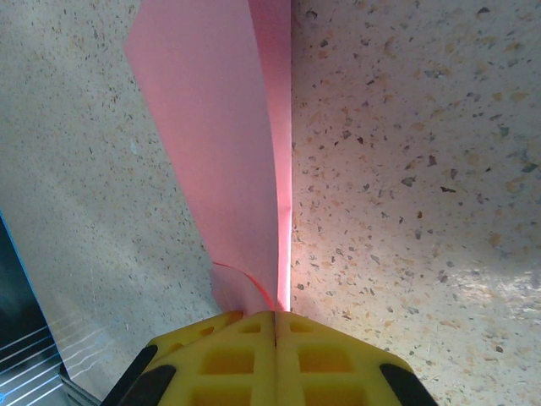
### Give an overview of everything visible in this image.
A yellow gripper with its two ridged fingers closed together reaches in from the bottom edge, holding or touching a folded pink sheet that looks like paper. The sheet extends up to the top of the view over a pale surface with brown and grey speckles. At the lower left there is a dark object with a blue edge and thin, light-coloured bars or wires.

### How far from the camera would you say the surface at <152, 121> is (centimetres)?
About 18.9 cm.

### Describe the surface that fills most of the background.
A pale, speckled, terrazzo-like surface.

### What's the range from the camera to the speckled table at <406, 169> (centimetres)?
10.8 cm.

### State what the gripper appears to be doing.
It appears to be gripping or folding a pink sheet.

